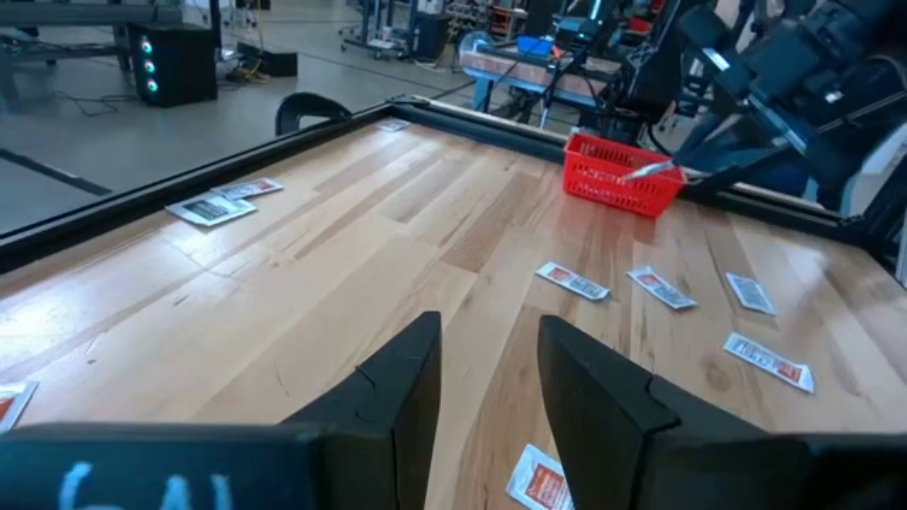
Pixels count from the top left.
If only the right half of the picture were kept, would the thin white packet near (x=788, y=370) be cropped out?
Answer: no
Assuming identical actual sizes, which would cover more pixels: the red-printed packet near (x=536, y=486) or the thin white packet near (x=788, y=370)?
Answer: the red-printed packet
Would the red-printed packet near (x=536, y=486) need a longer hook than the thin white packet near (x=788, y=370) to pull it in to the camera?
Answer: no
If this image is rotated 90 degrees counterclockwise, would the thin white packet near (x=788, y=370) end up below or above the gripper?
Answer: above
